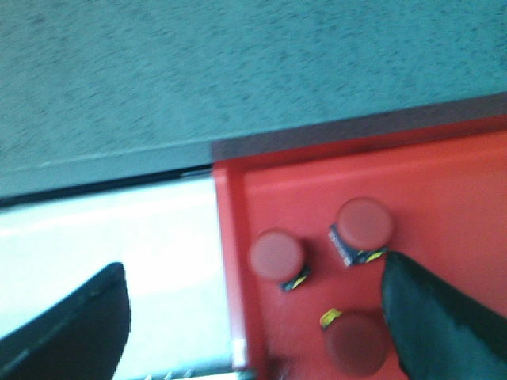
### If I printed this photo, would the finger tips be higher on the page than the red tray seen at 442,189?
No.

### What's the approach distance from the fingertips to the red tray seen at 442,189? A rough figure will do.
22 cm.

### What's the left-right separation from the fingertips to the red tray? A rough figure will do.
16 cm to the right.

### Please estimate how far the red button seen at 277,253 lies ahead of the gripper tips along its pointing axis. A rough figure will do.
13 cm.

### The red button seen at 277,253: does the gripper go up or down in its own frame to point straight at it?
Down.

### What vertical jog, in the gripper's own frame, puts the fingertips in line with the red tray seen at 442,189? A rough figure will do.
5 cm down.

